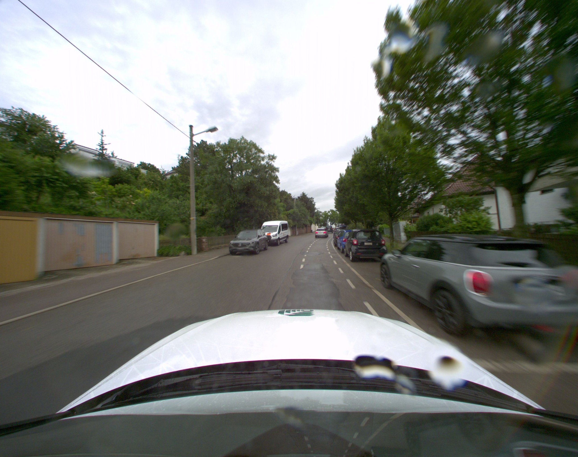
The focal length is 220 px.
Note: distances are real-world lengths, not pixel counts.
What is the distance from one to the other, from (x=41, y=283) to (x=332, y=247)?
15.5m

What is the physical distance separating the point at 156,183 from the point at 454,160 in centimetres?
4643

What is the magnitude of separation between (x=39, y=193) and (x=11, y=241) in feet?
44.0

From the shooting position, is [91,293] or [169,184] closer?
[91,293]

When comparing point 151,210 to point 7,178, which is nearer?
point 7,178

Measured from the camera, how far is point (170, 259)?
11885 millimetres

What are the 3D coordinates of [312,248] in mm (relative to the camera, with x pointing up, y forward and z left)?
(-1661, 17190, -1510)

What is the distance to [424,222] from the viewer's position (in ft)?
52.5

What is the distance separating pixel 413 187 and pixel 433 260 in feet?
28.6

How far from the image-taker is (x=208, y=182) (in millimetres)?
23310

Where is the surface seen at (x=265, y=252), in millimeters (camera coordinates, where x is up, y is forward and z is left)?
(-1751, 14991, 1874)

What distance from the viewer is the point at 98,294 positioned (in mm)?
5563

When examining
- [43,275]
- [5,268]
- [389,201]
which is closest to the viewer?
[5,268]

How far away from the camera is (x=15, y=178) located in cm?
1166

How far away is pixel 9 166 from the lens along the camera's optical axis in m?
14.1

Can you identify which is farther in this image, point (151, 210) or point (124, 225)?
point (151, 210)

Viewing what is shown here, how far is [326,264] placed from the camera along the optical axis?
9.43 meters

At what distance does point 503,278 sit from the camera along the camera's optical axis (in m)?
2.83

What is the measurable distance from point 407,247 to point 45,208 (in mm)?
24011

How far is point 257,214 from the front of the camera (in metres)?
26.3

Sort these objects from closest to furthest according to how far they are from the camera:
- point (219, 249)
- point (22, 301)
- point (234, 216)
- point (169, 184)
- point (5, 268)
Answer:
1. point (22, 301)
2. point (5, 268)
3. point (219, 249)
4. point (234, 216)
5. point (169, 184)

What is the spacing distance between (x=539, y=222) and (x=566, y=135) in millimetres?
10616

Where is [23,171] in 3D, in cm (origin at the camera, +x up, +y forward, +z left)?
(370, 1459, 1816)
